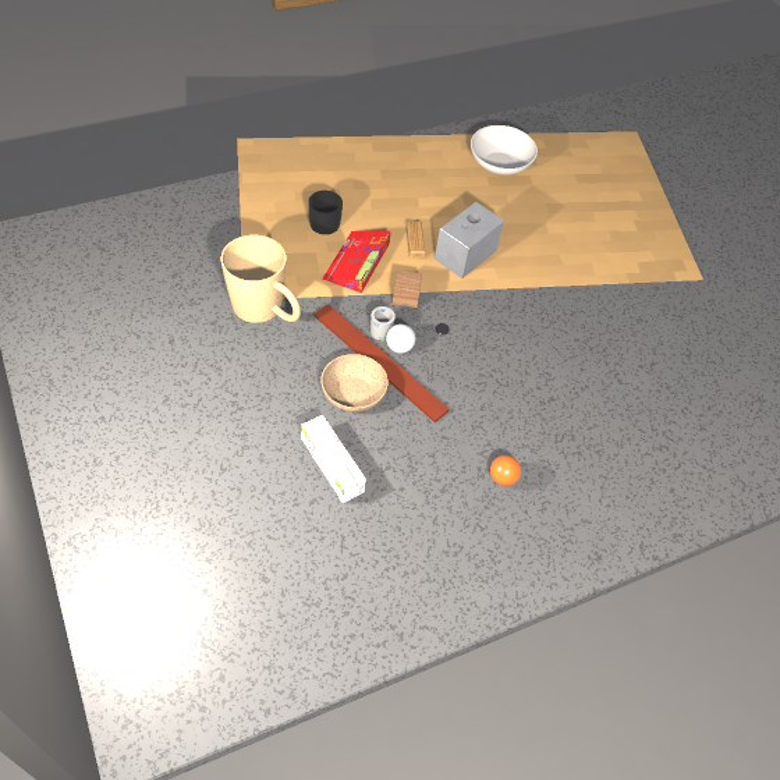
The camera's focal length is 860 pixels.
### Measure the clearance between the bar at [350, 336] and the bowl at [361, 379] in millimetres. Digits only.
11

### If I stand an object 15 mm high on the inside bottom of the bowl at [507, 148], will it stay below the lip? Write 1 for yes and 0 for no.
1

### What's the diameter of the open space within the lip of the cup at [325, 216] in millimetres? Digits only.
43

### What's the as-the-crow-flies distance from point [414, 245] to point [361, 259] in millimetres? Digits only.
84

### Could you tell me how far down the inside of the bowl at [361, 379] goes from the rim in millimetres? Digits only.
25

